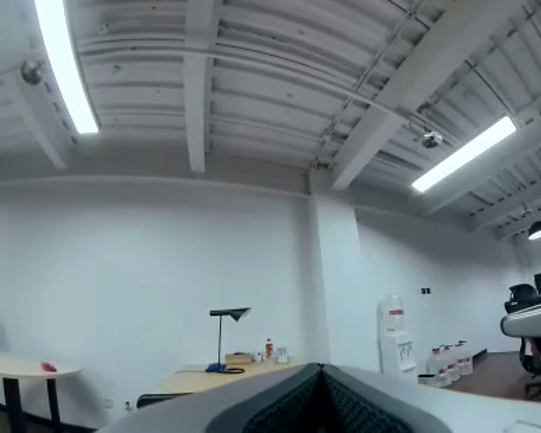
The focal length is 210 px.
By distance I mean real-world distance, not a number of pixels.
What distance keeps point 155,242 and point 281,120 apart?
184.6cm

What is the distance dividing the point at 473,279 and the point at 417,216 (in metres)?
2.03

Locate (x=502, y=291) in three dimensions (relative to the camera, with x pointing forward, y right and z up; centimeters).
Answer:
(300.7, 580.9, -164.6)

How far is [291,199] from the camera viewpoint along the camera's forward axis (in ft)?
9.01

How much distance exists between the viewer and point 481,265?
3158 mm

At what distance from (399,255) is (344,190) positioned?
1.33 meters

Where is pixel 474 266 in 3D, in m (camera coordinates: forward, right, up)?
(3.068, 4.369, -0.904)

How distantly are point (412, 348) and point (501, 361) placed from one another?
2186 mm

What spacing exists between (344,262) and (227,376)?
1.64 metres

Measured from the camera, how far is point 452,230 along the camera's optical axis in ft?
10.92

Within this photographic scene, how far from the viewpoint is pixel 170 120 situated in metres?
2.23

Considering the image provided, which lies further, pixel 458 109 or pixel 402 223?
pixel 402 223

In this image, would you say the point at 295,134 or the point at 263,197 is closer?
the point at 295,134

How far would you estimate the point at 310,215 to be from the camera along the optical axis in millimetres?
2623

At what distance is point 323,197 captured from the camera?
2.58 meters

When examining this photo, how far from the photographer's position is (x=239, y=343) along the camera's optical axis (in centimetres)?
183.9

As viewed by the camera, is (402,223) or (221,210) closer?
(221,210)

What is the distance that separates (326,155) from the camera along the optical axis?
2662mm

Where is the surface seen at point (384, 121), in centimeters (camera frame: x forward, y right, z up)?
(169.3, 98.6, 91.0)

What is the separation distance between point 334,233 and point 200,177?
1.68 m

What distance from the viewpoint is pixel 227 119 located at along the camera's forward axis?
223.4 centimetres
